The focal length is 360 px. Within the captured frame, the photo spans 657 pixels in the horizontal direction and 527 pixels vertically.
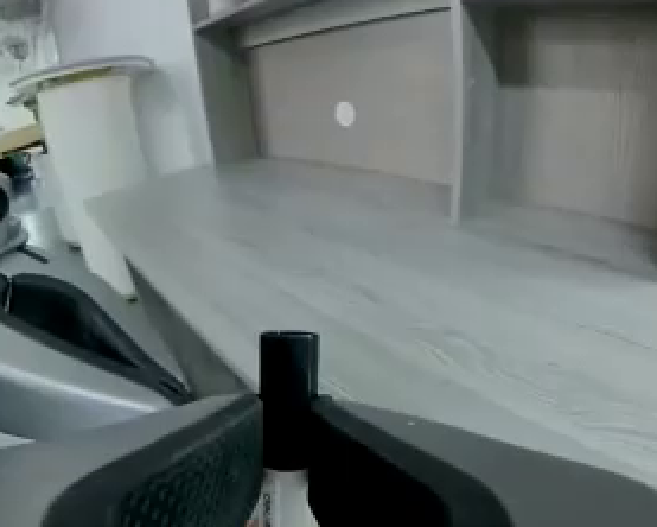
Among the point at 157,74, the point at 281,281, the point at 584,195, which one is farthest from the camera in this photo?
the point at 157,74

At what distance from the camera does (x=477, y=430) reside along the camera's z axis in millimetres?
198

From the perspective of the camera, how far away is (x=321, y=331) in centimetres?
28.8

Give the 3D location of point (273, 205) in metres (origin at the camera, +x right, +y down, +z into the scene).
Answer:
(-0.085, -0.090, 0.546)

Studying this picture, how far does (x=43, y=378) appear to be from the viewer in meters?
0.090

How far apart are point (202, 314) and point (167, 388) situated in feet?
0.658

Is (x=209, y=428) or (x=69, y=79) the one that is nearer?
(x=209, y=428)

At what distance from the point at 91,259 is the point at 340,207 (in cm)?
91.7

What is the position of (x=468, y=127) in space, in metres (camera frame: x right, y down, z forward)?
(0.167, -0.156, 0.389)

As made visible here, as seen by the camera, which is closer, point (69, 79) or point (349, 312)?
point (349, 312)

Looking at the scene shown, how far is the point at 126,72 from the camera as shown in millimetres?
881

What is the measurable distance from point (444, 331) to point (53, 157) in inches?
44.81

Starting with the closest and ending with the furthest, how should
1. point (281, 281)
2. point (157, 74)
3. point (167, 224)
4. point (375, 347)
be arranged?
point (375, 347) < point (281, 281) < point (167, 224) < point (157, 74)

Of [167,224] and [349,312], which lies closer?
[349,312]

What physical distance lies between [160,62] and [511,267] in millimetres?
1349

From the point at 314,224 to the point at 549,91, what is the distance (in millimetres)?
357

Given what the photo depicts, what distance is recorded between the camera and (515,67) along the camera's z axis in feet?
1.347

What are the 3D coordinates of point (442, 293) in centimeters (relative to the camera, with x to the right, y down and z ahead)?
(10.2, 2.8, 31.9)

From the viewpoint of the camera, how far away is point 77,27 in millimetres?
1777

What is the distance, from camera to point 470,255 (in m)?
0.373

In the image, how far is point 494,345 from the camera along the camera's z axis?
25.8 cm

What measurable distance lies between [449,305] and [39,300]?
11.35 inches

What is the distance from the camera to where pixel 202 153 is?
113.1 cm
